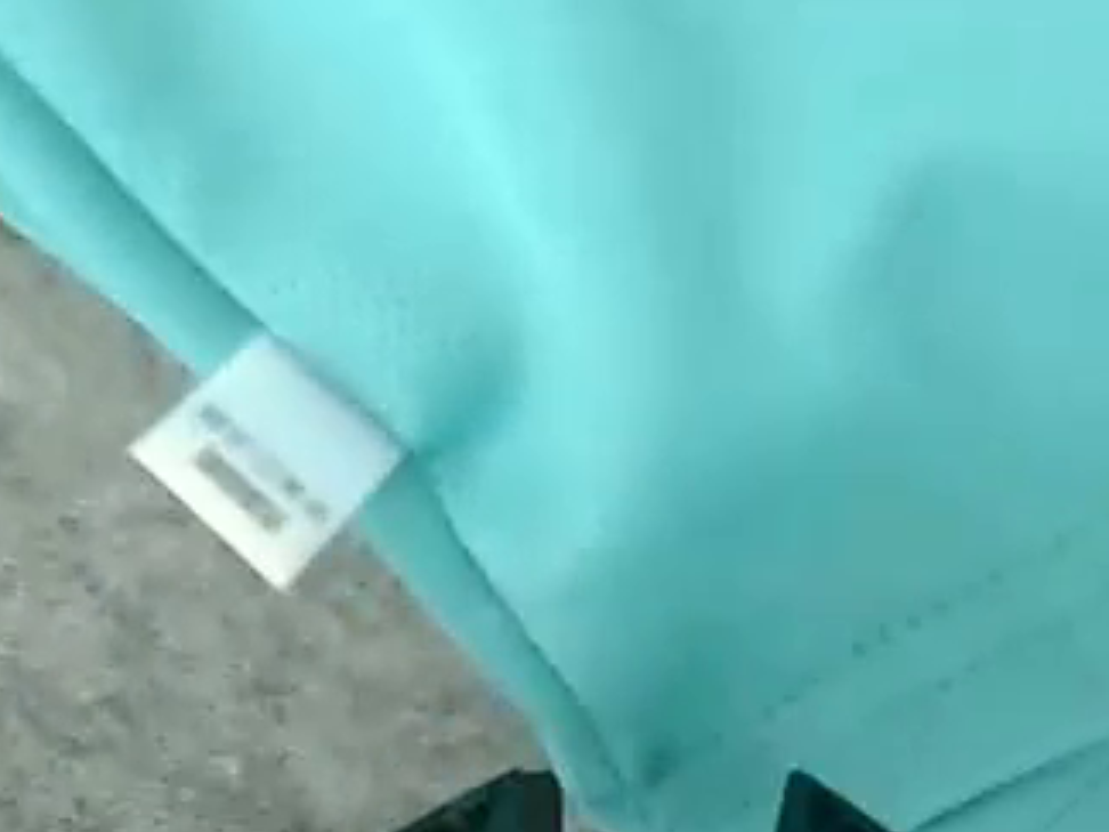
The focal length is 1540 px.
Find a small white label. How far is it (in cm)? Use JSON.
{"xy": [265, 463], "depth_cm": 13.4}
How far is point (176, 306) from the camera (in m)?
0.13
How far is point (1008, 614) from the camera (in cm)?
13.3
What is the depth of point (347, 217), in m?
0.12
